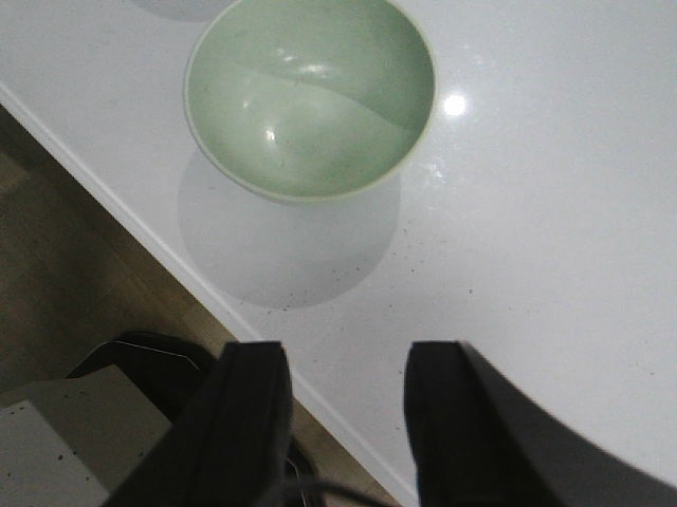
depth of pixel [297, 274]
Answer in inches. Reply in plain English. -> Relative to the camera, pixel [297, 274] sits at a depth of 12.2 inches.
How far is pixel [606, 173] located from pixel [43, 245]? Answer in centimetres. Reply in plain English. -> Going straight from pixel [606, 173] to pixel [43, 245] covers 123.2 centimetres.
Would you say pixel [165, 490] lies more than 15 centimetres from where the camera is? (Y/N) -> N
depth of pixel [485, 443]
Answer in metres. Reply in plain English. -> The camera is separated from pixel [485, 443] by 0.083 metres.
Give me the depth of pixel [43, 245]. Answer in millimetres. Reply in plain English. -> The estimated depth of pixel [43, 245] from the camera is 1220 millimetres.
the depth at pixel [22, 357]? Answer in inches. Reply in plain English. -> Pixel [22, 357] appears at a camera distance of 45.2 inches.
